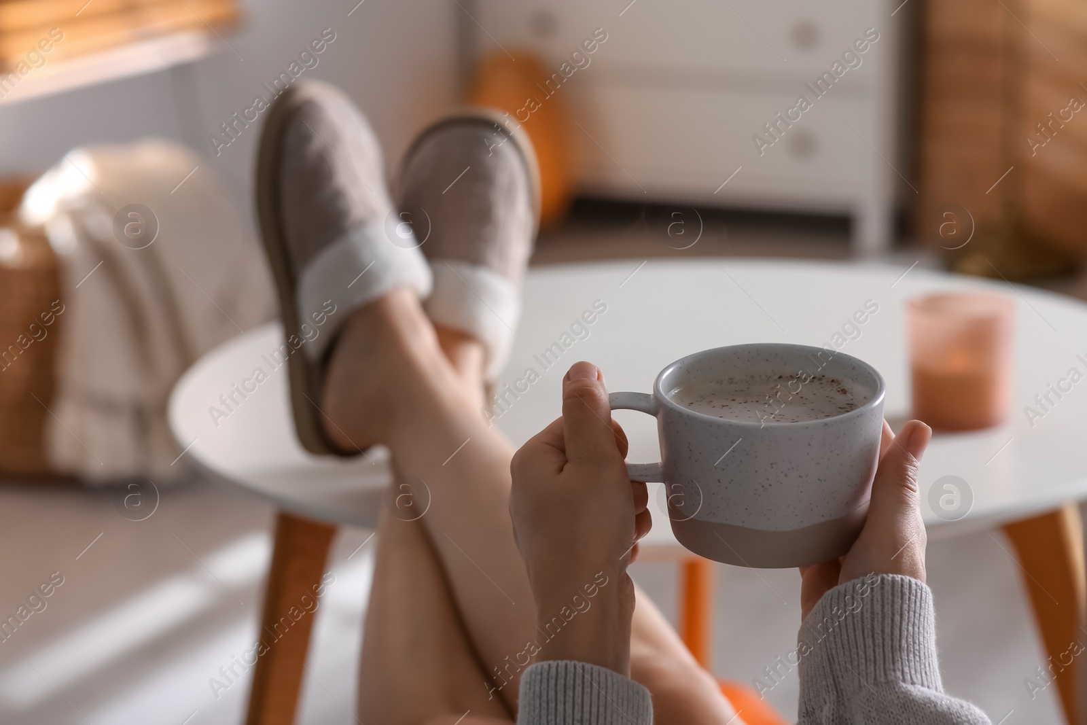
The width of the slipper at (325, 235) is 10.2 centimetres.
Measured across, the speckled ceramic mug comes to 10.3 centimetres.
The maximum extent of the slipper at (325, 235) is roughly 25.6 centimetres.
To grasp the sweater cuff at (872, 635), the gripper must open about 6.6 centimetres.
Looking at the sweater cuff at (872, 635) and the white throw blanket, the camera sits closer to the sweater cuff.
